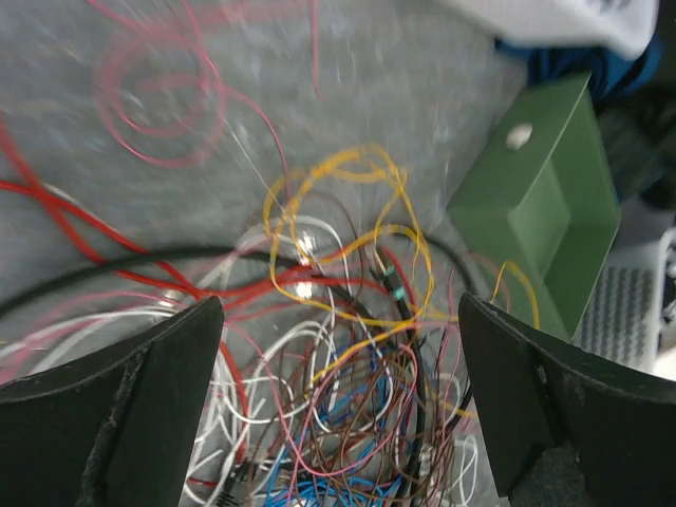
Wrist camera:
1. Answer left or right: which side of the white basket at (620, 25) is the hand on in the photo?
left
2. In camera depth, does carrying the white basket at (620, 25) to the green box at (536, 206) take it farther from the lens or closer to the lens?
farther
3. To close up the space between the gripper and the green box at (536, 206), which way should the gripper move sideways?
right
